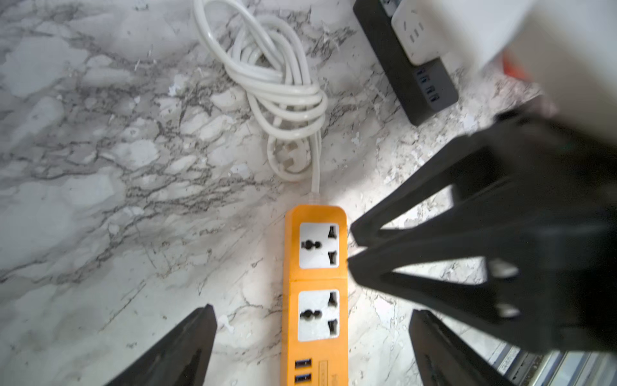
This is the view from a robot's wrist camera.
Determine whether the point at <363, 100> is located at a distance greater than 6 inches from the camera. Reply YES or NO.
YES

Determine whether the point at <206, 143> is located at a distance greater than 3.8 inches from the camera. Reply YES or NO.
YES

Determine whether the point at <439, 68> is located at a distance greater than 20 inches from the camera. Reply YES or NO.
NO

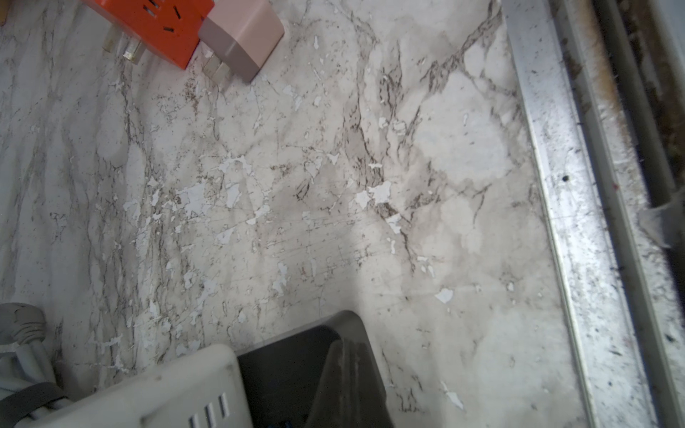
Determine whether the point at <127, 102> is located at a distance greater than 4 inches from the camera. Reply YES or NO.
YES

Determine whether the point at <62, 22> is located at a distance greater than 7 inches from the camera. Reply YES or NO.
YES

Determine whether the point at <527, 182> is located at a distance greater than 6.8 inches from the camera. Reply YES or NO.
NO

